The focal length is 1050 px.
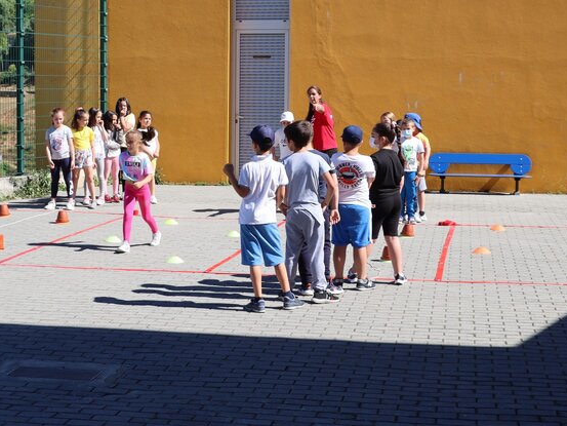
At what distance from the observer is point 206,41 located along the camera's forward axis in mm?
21319

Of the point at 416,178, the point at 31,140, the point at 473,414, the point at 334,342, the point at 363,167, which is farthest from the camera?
the point at 31,140

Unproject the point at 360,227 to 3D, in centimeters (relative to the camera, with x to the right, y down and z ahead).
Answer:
(75, 14, 1050)

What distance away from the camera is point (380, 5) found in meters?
21.0

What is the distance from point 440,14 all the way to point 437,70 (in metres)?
1.09

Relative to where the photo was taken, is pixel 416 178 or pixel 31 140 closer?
pixel 416 178

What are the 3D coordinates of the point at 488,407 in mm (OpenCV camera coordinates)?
(1326, 1257, 7039)

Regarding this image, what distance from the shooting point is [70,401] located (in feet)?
22.8

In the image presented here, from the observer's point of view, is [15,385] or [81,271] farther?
[81,271]

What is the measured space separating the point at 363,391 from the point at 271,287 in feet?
12.0

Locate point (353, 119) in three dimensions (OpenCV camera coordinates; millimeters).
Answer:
(1389, -1869, 21177)

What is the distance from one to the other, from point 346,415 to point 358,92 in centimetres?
1490

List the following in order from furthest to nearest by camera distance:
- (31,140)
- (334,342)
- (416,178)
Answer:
(31,140) > (416,178) > (334,342)

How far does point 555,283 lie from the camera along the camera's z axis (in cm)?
1155

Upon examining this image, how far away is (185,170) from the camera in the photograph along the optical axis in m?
21.8

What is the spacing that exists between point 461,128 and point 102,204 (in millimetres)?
7526

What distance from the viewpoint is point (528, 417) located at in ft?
22.5

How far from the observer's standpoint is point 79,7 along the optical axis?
840 inches

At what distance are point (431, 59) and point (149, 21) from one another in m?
5.77

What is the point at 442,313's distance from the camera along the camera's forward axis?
9.91m

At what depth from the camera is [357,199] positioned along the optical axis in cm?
1045

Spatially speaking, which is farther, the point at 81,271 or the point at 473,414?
the point at 81,271

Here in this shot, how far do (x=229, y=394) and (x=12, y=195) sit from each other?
12.4 meters
